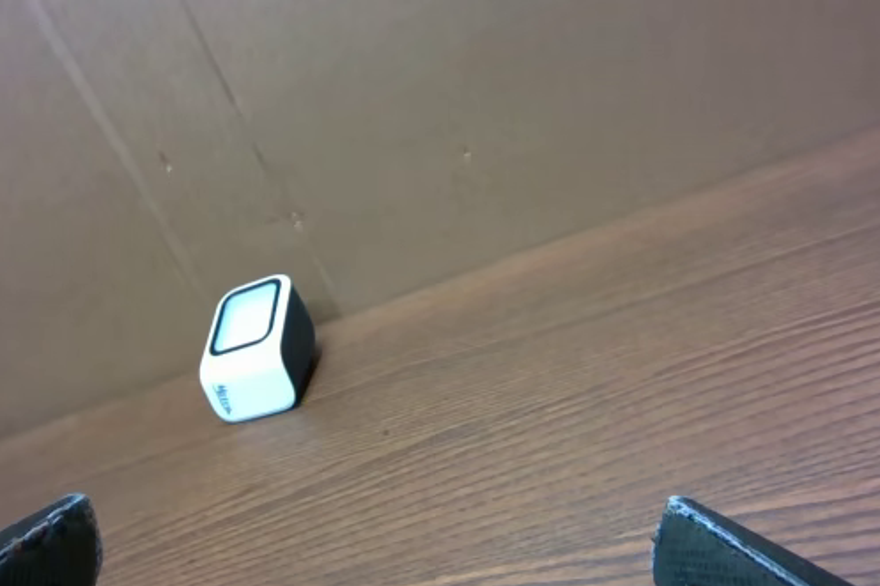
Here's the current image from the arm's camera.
If the hand keeps moving straight where it points, how far until the fingertips are level with the scanner near (255, 347)? -> I'd say 0.388 metres.
In image terms, is the scanner near (255, 347) left of the end effector? -> yes
